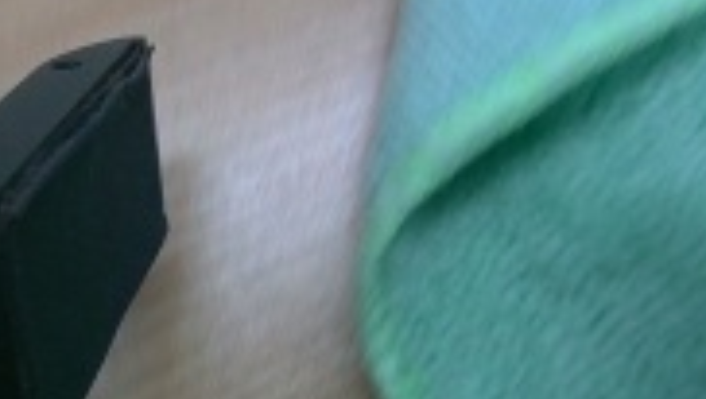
1. distance from camera to the spot at (374, 230)? No need to be exact.
about 10 cm
2. distance camera the spot at (556, 350)
No need to be exact.
about 10 cm
3. Answer this for the image: the spot at (300, 94) closer to the camera than the spot at (106, 164)? Return a boolean.
false
4. How much distance separates the camera from the spot at (203, 184)? No need to be exact.
about 12 cm
5. The spot at (541, 300) — depth? No need to be exact.
about 10 cm
